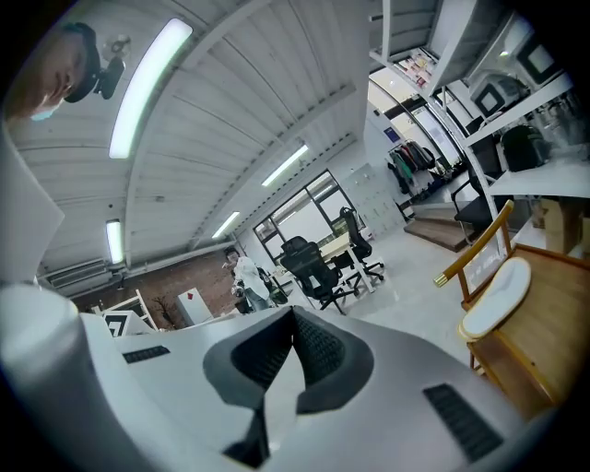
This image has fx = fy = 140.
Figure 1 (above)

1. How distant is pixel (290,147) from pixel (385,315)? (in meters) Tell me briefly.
distance from pixel (385,315) to pixel (290,147) is roughly 3.41 m
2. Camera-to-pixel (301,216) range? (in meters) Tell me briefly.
Along the camera's viewing axis, pixel (301,216) is 4.65 m out.
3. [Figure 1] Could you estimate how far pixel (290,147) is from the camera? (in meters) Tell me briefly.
The distance between the lens and pixel (290,147) is 2.79 m.
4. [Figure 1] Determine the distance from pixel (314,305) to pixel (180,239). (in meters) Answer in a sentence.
A string stretched from pixel (314,305) to pixel (180,239) would measure 3.83 m.
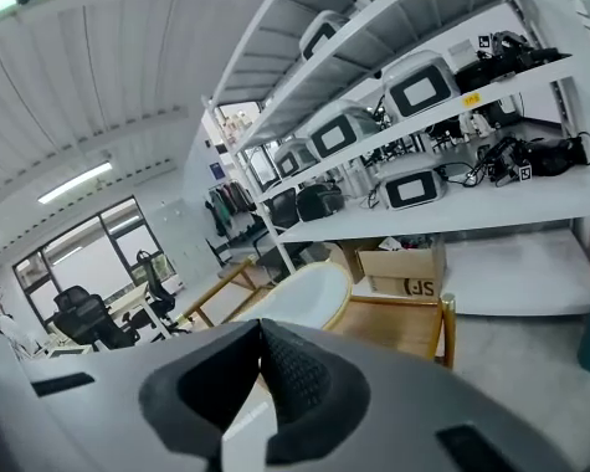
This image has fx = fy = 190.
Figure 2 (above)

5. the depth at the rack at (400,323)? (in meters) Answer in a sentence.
As far as I can tell, the rack at (400,323) is 0.35 m from the camera.
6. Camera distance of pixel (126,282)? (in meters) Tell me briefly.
The camera depth at pixel (126,282) is 3.17 m.
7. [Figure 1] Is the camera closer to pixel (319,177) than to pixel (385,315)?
no
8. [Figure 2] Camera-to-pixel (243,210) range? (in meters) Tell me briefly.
Pixel (243,210) has a depth from the camera of 4.51 m.
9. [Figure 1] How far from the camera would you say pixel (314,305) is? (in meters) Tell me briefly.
The range from the camera to pixel (314,305) is 2.28 m.
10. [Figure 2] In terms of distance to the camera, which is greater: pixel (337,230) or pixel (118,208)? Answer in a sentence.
Of pixel (337,230) and pixel (118,208), the one farther from the camera is pixel (118,208).
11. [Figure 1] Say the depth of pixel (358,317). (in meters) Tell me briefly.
The distance from the camera to pixel (358,317) is 1.38 m.
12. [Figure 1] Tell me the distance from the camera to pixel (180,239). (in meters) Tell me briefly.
Along the camera's viewing axis, pixel (180,239) is 3.28 m out.
